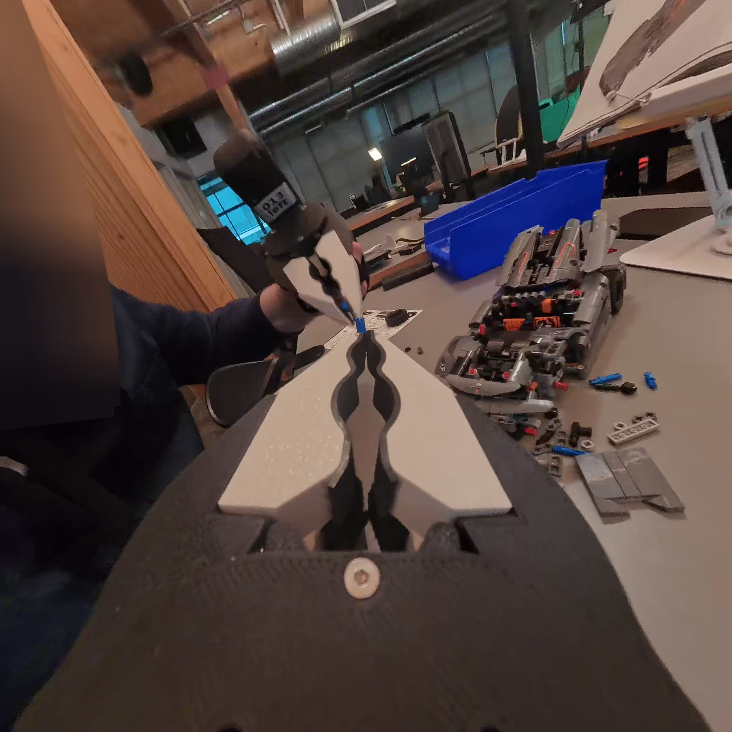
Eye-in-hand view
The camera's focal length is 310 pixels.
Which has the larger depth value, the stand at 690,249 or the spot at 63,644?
The stand at 690,249
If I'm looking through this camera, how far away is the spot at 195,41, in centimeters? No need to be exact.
345 cm
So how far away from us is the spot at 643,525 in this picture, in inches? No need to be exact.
7 in
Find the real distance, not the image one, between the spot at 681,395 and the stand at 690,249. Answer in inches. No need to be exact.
11 in
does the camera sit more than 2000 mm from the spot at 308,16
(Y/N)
Y
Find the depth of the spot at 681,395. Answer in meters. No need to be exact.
0.23 m
